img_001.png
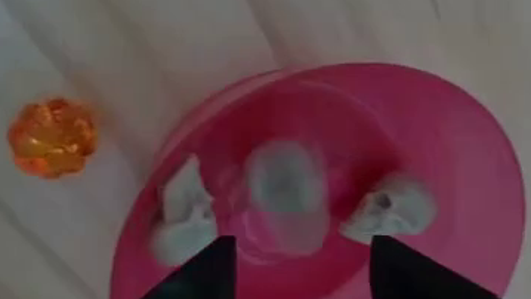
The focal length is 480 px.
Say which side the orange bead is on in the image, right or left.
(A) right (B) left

(B) left

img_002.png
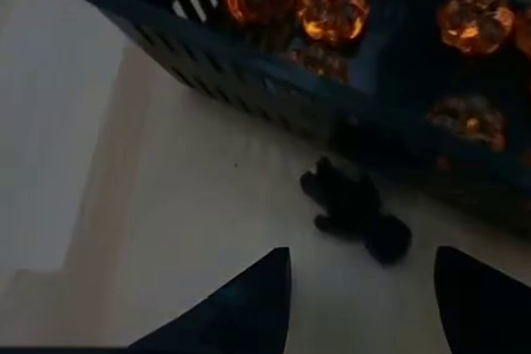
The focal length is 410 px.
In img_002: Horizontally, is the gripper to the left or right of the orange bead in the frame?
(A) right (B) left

(B) left

